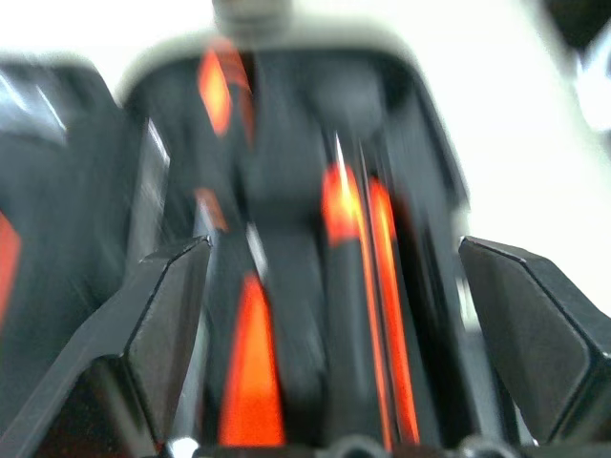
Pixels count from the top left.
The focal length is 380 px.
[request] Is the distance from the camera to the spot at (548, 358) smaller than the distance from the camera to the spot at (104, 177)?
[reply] yes
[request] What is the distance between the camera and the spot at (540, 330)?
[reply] 6.9 cm
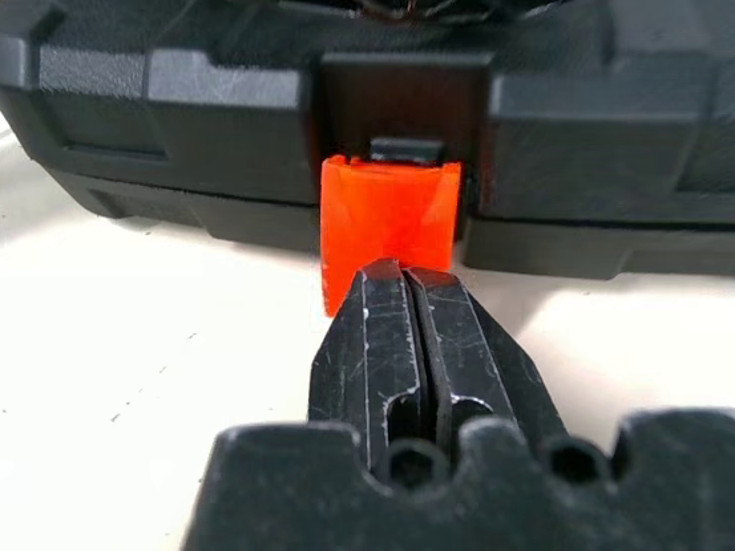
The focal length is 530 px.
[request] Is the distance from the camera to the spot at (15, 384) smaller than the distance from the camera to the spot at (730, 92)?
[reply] no
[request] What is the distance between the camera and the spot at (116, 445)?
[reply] 12.2 cm
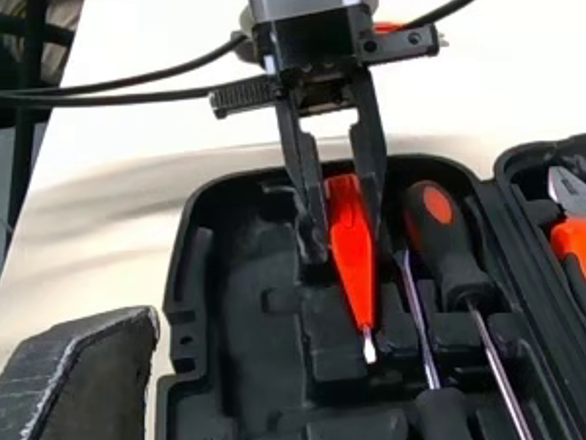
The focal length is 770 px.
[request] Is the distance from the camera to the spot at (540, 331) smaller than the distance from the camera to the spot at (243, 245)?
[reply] yes
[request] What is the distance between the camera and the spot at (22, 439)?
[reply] 6.3 cm
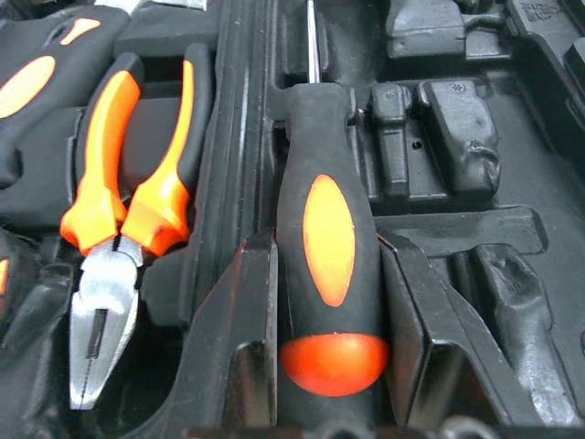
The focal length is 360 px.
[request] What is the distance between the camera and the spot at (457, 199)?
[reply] 12.6 cm
